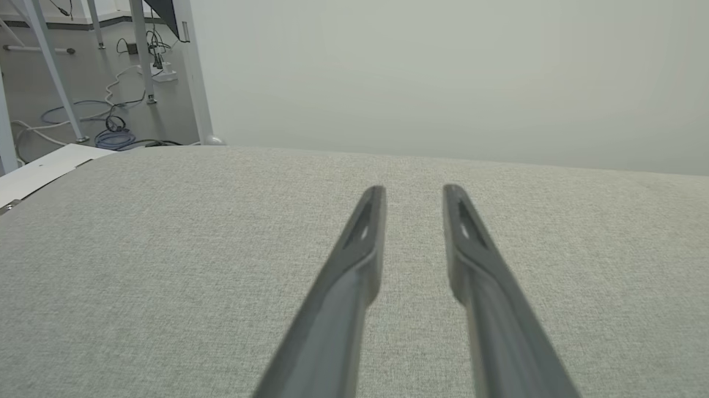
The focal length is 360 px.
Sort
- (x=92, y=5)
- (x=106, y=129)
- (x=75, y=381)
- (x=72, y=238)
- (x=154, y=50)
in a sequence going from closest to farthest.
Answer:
(x=75, y=381) < (x=72, y=238) < (x=106, y=129) < (x=154, y=50) < (x=92, y=5)

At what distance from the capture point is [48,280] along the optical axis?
0.278 meters

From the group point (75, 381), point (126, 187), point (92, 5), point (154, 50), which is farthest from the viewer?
point (92, 5)

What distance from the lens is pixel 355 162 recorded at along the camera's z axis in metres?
0.428

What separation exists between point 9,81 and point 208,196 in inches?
82.67

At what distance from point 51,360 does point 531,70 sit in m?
0.678

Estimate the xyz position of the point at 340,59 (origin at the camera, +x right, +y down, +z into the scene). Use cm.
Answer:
(-2.5, -24.4, 61.2)

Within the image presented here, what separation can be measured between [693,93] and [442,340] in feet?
2.339

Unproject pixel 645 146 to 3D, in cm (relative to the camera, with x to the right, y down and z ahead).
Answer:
(57.7, -10.2, 63.0)

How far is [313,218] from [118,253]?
151 millimetres

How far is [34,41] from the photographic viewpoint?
2.188 m

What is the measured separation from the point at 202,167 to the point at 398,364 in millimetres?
303

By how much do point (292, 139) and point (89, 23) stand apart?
255.0cm

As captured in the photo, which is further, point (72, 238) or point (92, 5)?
point (92, 5)

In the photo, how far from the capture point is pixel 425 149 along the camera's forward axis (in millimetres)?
694

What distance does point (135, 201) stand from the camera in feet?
1.176

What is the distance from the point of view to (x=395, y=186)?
1.225 feet

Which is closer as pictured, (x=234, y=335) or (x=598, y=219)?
(x=234, y=335)

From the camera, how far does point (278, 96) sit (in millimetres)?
671

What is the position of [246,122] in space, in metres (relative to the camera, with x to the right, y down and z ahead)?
(-0.208, -0.150, 0.711)

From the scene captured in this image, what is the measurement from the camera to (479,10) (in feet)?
1.747

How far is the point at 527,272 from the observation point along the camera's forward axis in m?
0.271
